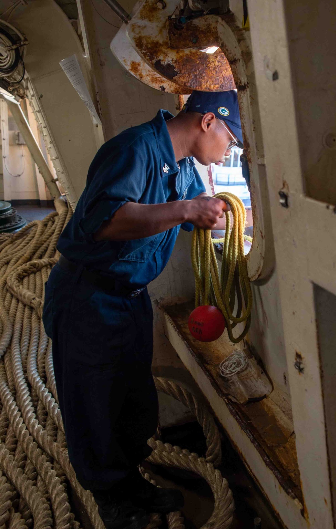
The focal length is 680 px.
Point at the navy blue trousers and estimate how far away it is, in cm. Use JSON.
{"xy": [101, 376], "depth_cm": 269.4}
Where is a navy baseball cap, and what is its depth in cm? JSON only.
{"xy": [218, 108], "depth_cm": 269.4}
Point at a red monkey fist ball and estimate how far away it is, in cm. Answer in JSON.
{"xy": [206, 323], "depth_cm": 265.4}
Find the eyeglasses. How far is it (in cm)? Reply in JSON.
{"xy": [233, 141], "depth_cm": 274.9}
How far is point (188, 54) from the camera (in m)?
2.665
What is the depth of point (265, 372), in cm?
270.1
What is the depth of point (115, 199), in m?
2.397
